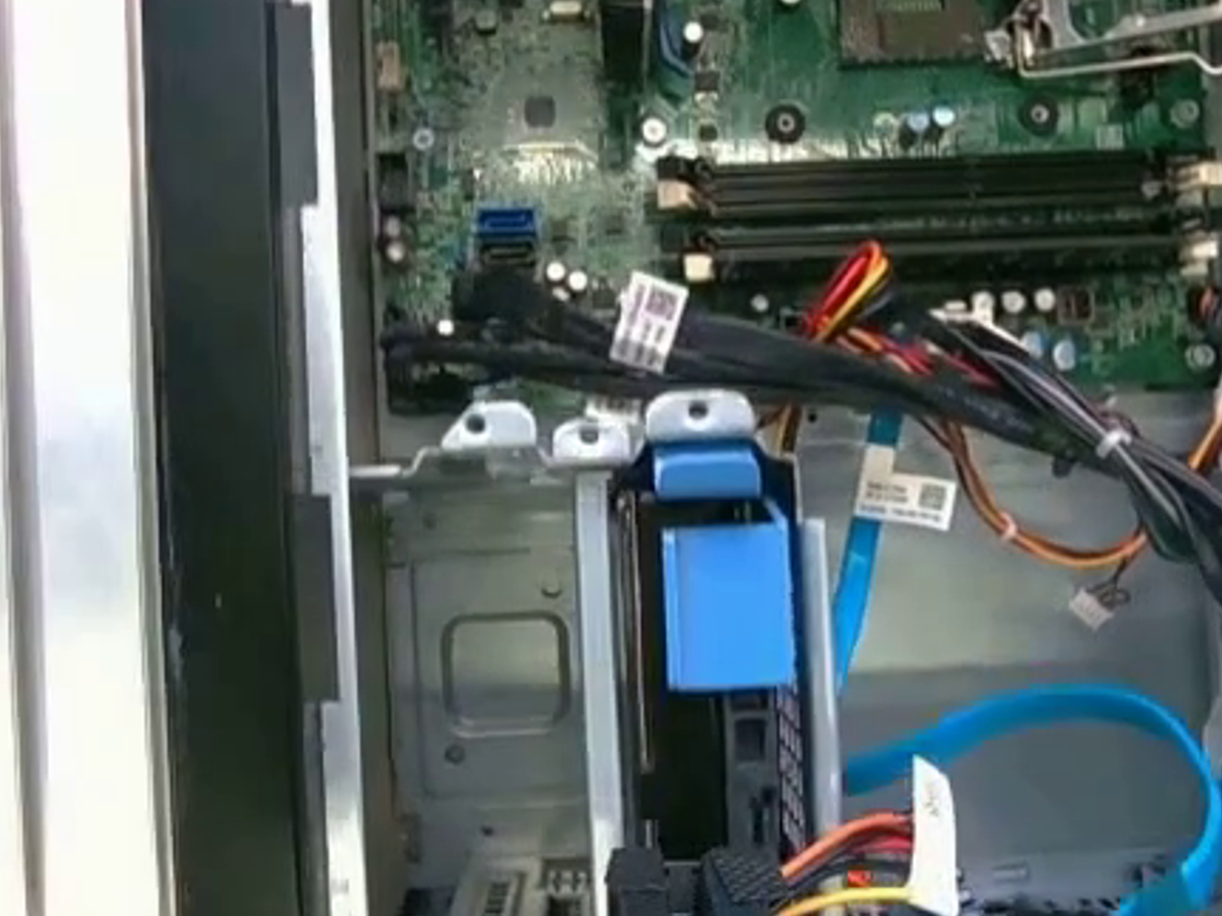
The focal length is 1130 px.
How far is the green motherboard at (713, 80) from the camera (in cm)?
33.0
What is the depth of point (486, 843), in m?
0.335
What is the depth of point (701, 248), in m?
0.311
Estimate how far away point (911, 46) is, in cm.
32.8
